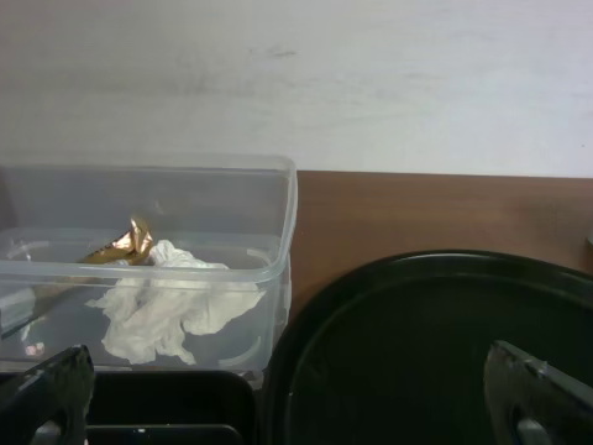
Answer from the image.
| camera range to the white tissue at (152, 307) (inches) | 12.1 |
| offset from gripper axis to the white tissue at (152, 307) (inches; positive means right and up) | [-4.2, -4.7] |
